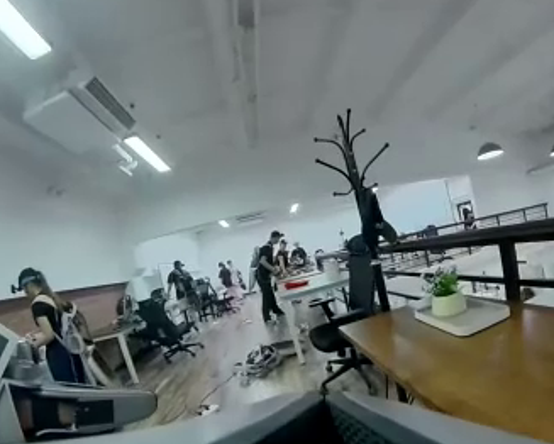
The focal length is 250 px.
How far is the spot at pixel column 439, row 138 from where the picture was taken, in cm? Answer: 450.8 cm
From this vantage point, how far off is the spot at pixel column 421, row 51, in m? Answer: 3.146 m
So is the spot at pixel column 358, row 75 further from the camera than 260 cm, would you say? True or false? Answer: True
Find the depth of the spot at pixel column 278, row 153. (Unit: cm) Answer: 487.9 cm
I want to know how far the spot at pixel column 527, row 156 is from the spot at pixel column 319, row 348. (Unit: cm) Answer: 627.5 cm
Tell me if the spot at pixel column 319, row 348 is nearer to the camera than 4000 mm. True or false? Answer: True
